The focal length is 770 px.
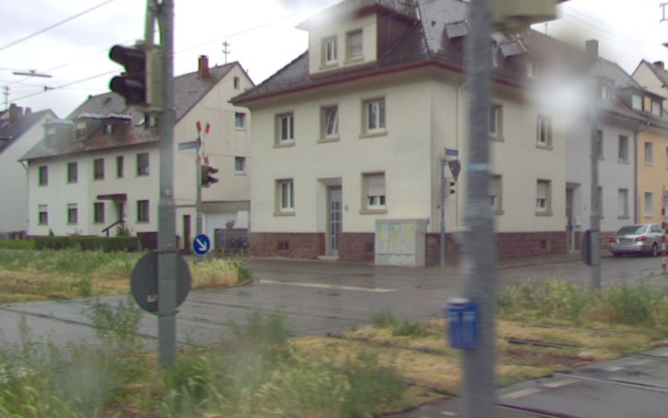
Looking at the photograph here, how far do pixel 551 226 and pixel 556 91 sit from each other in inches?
231

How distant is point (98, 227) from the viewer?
53.6 meters

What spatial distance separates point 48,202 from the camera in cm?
5902

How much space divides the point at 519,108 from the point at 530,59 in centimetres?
302

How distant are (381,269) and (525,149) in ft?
28.0

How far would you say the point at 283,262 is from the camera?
108 feet

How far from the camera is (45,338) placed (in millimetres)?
10772

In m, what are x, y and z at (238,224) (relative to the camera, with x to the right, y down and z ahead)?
(-4.59, 0.71, 39.30)

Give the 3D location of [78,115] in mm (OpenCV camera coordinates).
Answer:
(-19563, -7024, 63534)

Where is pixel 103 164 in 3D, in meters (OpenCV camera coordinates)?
(-14.67, -2.79, 52.65)

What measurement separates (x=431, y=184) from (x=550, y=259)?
8384 millimetres

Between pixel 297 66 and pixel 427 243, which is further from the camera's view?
pixel 297 66

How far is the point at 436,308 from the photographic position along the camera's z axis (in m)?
13.9

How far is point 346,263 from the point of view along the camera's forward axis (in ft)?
97.6

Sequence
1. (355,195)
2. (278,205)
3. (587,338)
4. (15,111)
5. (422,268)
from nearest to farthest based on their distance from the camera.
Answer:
(587,338)
(422,268)
(355,195)
(278,205)
(15,111)

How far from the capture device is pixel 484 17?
10.7 feet

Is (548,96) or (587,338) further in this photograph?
(548,96)

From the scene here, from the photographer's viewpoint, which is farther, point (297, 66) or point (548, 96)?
point (297, 66)

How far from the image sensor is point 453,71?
2649cm

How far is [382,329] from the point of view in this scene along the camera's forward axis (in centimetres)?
1060

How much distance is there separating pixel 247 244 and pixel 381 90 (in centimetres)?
1096

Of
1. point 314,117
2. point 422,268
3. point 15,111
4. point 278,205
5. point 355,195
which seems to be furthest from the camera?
point 15,111

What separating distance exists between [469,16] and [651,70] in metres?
54.3
